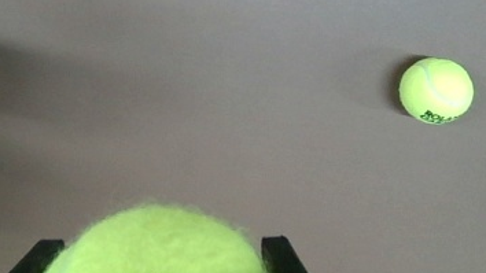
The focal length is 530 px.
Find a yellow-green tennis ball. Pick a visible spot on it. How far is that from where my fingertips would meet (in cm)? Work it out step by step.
Where the fingertips would meet: pixel (163, 255), depth ≈ 16.4 cm
Yellow-green tennis ball: pixel (437, 91), depth ≈ 51.2 cm
Forward = object depth - fingertip depth = 51.2 - 16.4 = 34.8 cm
Right of the fingertips ≈ 24.2 cm
Down from the fingertips ≈ -3.2 cm
Straight-line distance = sqrt(forward^2 + right^2 + down^2) = sqrt(34.8^2 + 24.2^2 + (-3.2)^2) = 42.5 cm
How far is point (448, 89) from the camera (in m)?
0.511
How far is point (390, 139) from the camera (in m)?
0.578
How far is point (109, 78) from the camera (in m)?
0.571
